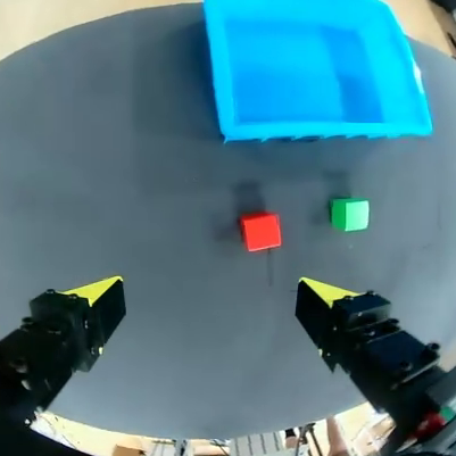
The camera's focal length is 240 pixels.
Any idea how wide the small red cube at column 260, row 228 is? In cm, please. 3.4 centimeters
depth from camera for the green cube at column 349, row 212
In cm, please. 20.4 centimeters
